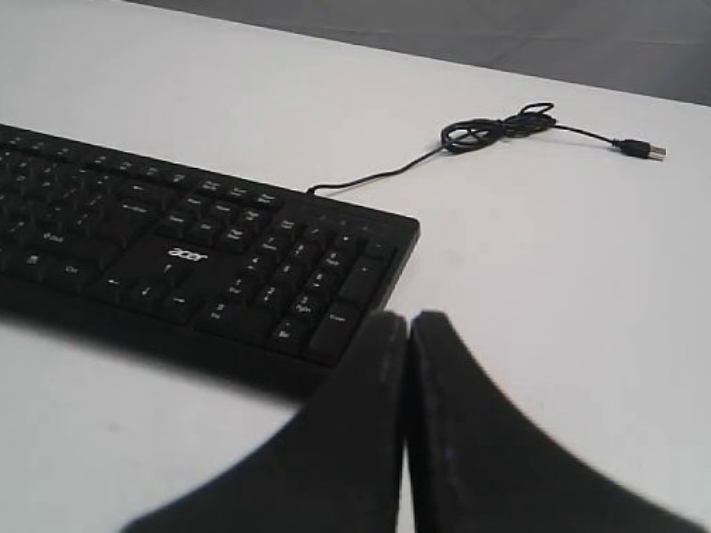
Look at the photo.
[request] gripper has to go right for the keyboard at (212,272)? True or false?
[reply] False
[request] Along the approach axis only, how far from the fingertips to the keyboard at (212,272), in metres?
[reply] 0.234 metres more.
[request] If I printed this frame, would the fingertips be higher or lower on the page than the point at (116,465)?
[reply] In the frame, the fingertips appear higher than the point at (116,465).
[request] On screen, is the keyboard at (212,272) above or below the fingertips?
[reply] The keyboard at (212,272) appears above the fingertips in the image.
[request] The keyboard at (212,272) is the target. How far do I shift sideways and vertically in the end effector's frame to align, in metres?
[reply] Shift 0.098 metres to the left and 0.090 metres down.
